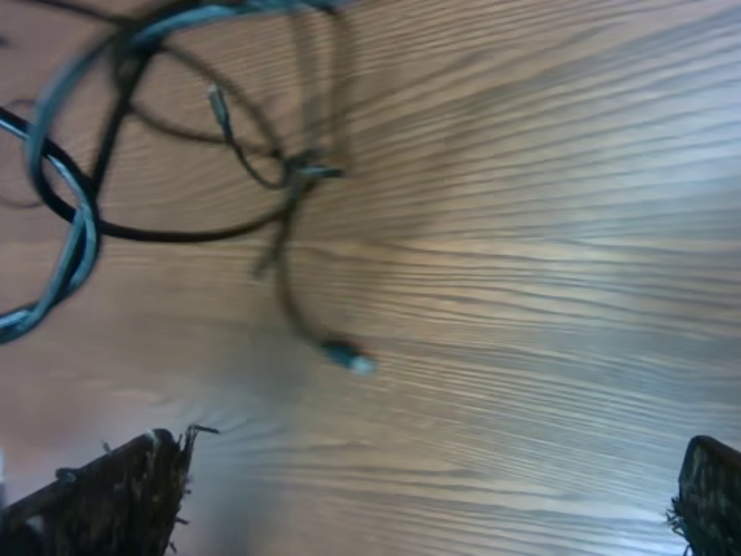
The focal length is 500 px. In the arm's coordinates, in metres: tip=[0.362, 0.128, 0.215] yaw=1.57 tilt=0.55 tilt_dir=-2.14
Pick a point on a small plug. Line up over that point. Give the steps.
Small plug: at (346, 355)
Where the gripper would land: (620, 288)
Gap right in the image ≈ -0.205 m
Gap up in the image ≈ -0.072 m
Image right, in the arm's axes = (cos(yaw), sin(yaw)) = (cos(1.57), sin(1.57)) = (0.001, 1.000)
Image up, in the arm's axes = (-sin(yaw), cos(yaw)) = (-1.000, 0.001)
Move = gap right × image right + gap up × image up = -0.205 × (0.001, 1.000) + (-0.072) × (-1.000, 0.001) = (0.072, -0.205) m
Target = tip + move = (0.362, 0.128) + (0.072, -0.205) = (0.434, -0.077) m
Length of the move = √(0.072² + (-0.205)²) = 0.217 m
Lined up before the move (within 0.02 m)? 0.217 ≥ 0.02, so no
